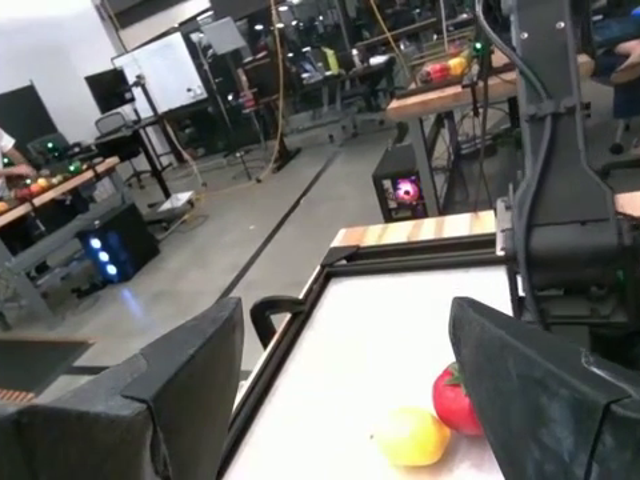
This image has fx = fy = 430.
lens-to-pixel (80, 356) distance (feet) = 8.5
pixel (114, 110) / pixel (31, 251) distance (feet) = 5.0
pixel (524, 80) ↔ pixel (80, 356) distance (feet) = 9.5
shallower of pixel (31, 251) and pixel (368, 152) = pixel (31, 251)
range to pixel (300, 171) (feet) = 15.1
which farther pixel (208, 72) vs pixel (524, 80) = pixel (208, 72)
